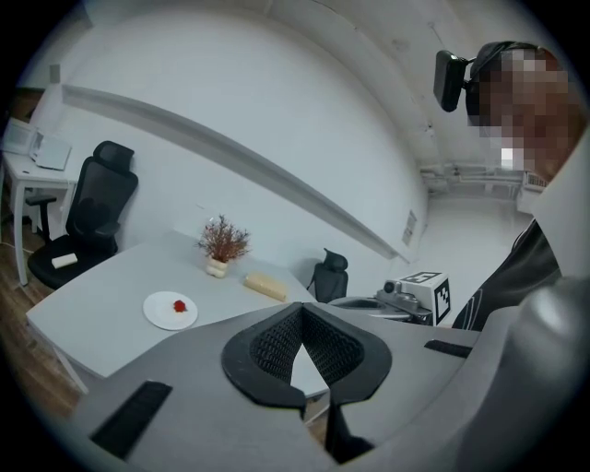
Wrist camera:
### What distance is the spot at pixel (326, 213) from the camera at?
Depth: 138.1cm.

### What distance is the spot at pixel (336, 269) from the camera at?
Depth: 127.2cm.

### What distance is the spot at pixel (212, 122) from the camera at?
Depth: 67.8cm.

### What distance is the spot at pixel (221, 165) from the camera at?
Depth: 89.2cm.

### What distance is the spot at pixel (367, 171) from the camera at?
Depth: 135.5cm.

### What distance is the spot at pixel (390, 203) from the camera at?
Depth: 164.4cm.

